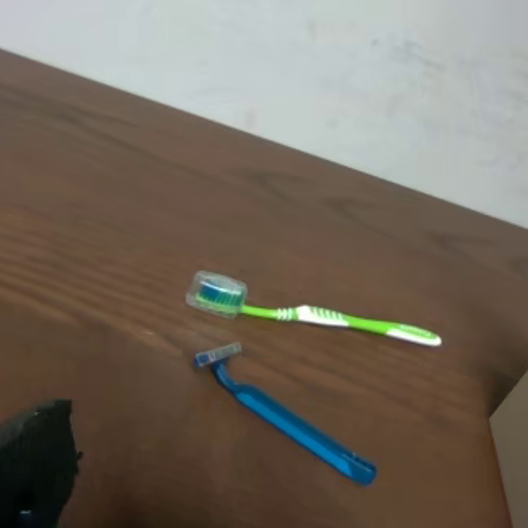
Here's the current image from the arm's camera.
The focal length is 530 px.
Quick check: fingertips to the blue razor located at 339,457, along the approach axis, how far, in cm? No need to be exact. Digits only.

13

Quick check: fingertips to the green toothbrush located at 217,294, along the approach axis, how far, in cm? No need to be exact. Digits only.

22

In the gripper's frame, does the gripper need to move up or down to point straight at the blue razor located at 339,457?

down

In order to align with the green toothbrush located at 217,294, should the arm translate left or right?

left

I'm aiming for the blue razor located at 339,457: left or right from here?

right

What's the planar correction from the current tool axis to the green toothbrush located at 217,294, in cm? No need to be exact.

left by 6, down by 11

